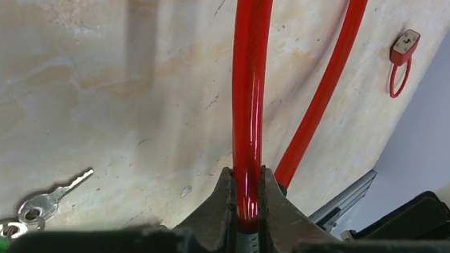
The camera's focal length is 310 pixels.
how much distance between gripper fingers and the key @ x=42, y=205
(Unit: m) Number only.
0.09
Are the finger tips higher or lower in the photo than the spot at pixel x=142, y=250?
higher
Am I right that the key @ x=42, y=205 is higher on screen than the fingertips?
no
